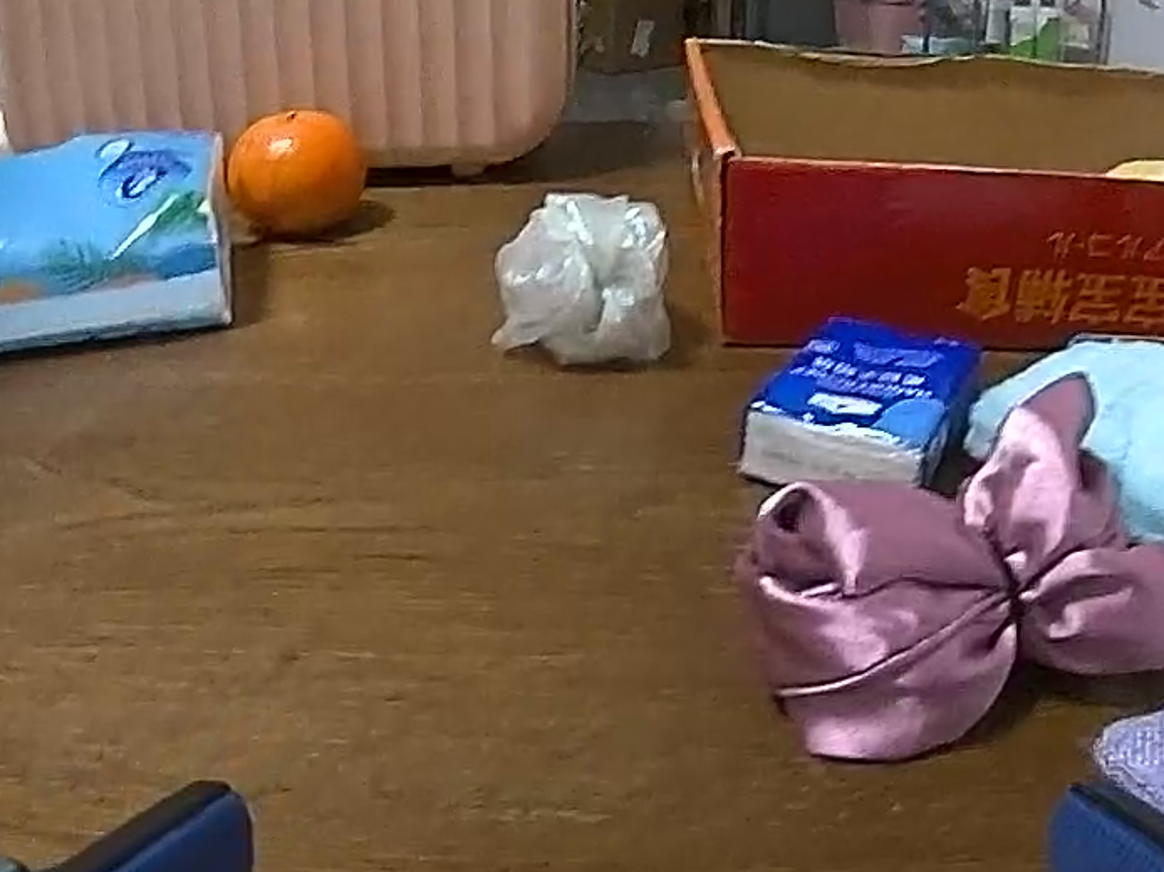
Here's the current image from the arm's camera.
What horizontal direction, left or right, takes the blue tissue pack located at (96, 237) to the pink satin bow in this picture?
Right.
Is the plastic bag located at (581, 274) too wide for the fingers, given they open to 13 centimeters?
Nope.
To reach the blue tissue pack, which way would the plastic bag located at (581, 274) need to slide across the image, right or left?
Left.
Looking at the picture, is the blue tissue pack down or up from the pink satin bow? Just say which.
Up.
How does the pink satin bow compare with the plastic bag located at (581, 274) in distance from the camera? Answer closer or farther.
Closer.
